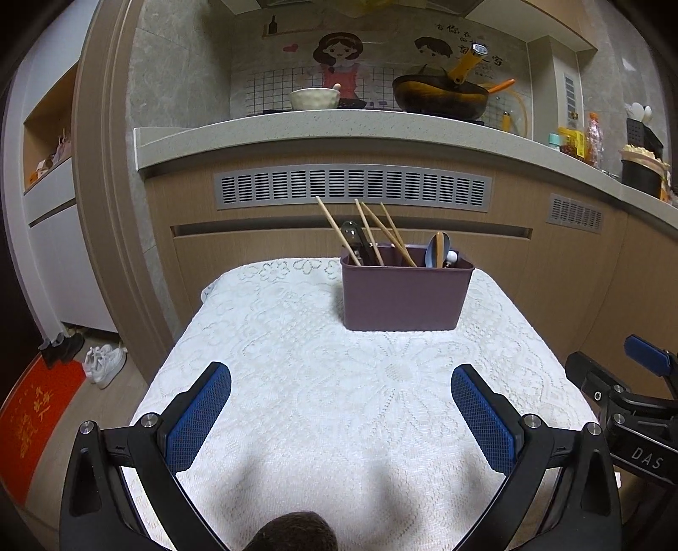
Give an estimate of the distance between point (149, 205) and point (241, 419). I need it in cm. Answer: 55.9 cm
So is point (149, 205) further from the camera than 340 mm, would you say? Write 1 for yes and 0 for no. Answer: 1
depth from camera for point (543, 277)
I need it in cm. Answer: 57.4 cm
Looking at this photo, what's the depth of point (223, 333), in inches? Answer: 14.8 in
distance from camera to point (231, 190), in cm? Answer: 49.2 cm
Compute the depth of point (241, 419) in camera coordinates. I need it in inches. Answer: 9.7 in
